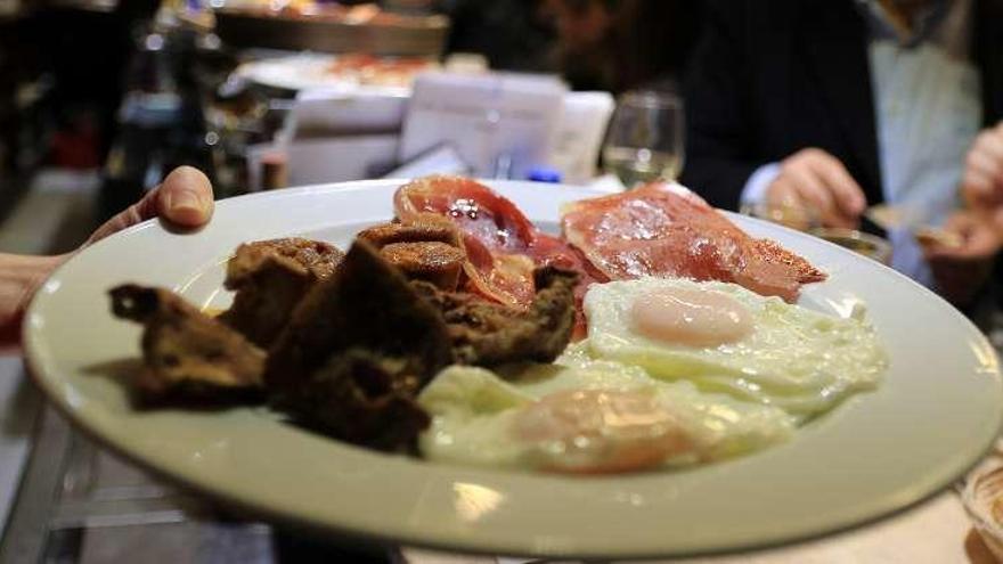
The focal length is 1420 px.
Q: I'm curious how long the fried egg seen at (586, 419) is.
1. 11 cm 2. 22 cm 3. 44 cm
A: 1. 11 cm
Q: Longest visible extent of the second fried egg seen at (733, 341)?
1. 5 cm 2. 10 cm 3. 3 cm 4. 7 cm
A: 2. 10 cm
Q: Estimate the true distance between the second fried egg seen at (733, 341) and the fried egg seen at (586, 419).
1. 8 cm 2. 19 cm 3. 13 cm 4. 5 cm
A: 1. 8 cm
